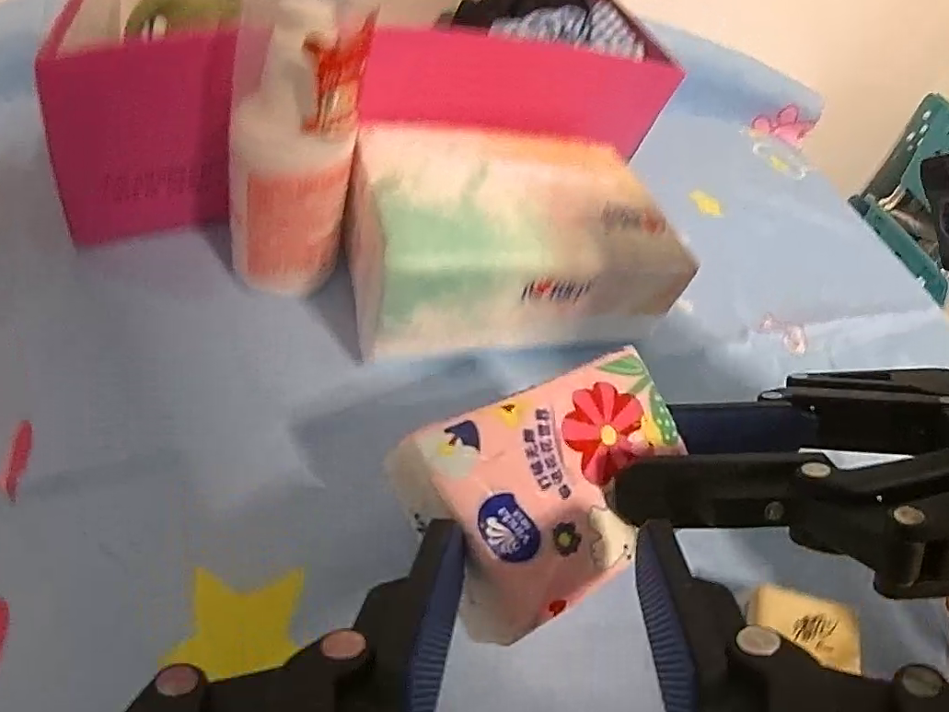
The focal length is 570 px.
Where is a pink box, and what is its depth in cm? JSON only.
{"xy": [136, 122], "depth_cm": 14.6}
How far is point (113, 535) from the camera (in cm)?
13.1
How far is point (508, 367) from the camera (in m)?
0.222
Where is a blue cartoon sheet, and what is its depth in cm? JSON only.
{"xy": [110, 404], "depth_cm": 15.1}
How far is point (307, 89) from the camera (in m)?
0.136
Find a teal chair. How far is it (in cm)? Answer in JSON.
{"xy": [909, 185], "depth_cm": 72.6}
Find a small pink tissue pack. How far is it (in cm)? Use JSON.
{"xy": [534, 497], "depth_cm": 13.2}
